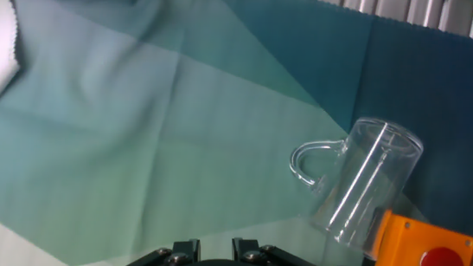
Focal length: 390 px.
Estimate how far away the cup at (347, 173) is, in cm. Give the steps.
Actual size ≈ 13.8 cm
Opposite edges: (323, 230), (372, 118)
Size in pixels = √((372 - 323)² + (230 - 118)²) = 122 px
Distance from the camera = focal length × actual size / size in pixels = 390 × 13.8 / 122 = 44.1 cm
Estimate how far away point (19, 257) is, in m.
0.442
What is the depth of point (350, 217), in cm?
43.9
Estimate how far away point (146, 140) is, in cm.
45.1
